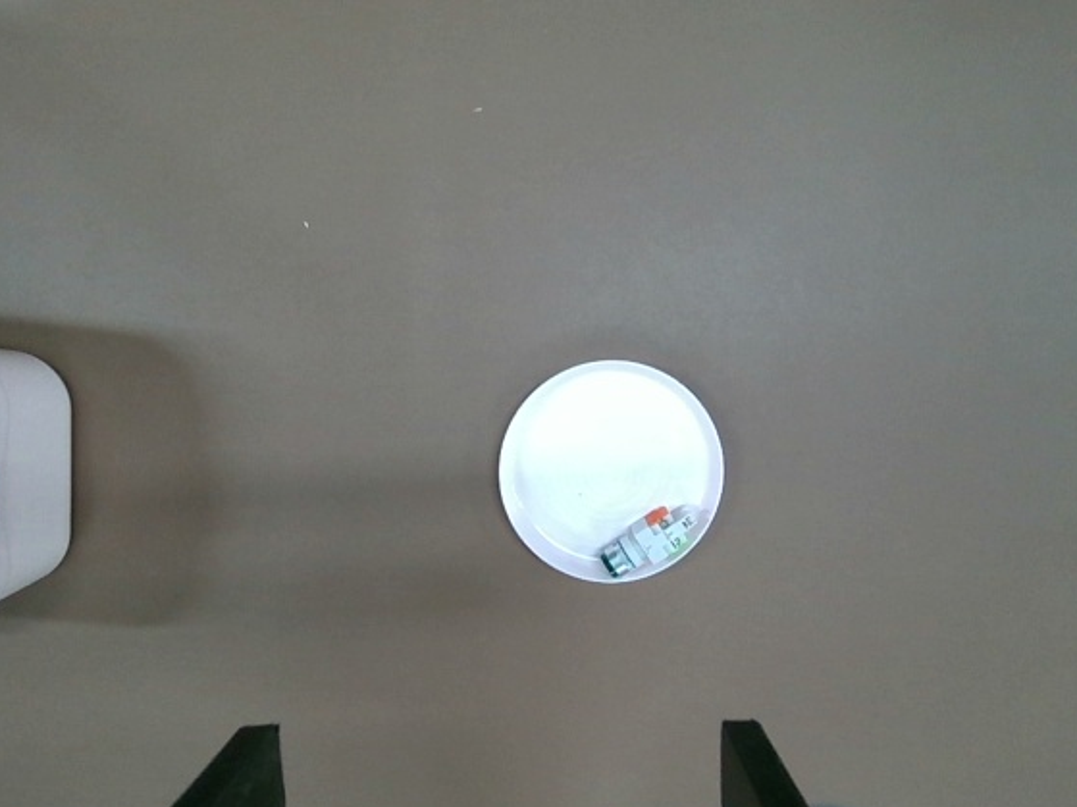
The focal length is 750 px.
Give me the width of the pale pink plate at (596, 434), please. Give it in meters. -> Around 0.185 meters.
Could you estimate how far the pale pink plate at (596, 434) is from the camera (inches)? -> Around 24.5 inches.
